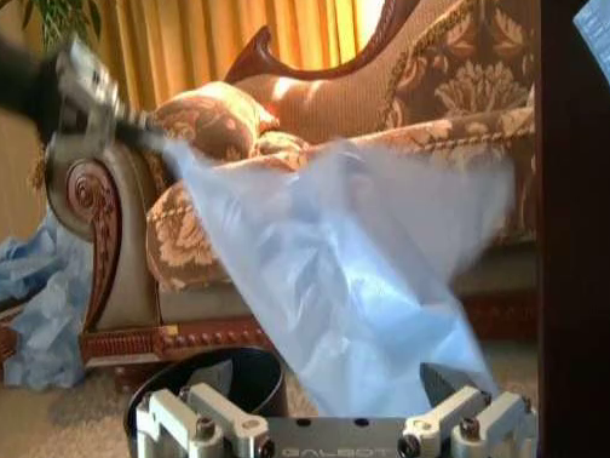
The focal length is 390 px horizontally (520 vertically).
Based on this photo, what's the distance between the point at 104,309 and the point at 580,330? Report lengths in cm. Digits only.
112.8

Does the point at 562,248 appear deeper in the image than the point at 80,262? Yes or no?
No.

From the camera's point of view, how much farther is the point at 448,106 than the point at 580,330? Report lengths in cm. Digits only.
82.7

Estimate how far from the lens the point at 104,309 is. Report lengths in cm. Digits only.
112.6

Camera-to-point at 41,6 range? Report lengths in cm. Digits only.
183.2

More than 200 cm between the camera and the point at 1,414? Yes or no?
No.

